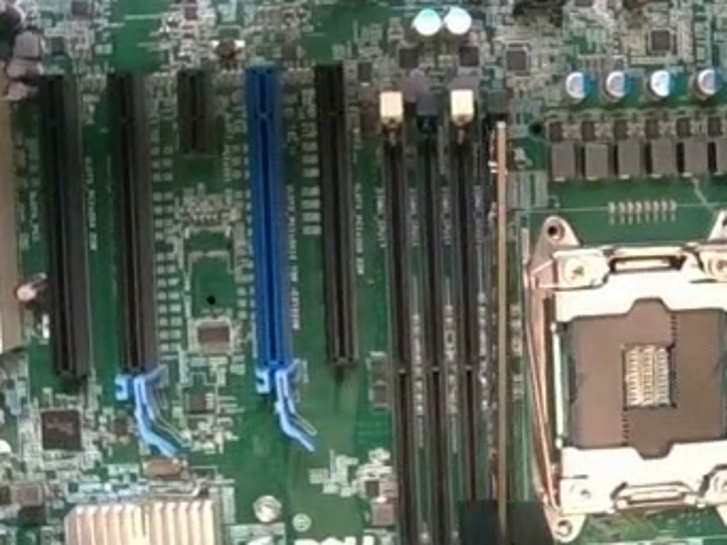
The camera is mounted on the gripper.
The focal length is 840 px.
Q: Depth estimate for the spot at pixel [47, 343], please.
A: about 26.9 centimetres
Q: Depth estimate for the spot at pixel [348, 294], please.
A: about 25.8 centimetres
Q: Depth estimate for the spot at pixel [150, 130], please.
A: about 26.3 centimetres
Q: Depth estimate for the spot at pixel [207, 514], please.
A: about 26.6 centimetres
Q: Depth estimate for the spot at pixel [512, 32], please.
A: about 25.7 centimetres
Q: Depth estimate for the spot at pixel [442, 167], please.
A: about 26.0 centimetres
Q: Give the depth of the spot at pixel [696, 235] relative to the camera.
A: about 26.0 centimetres
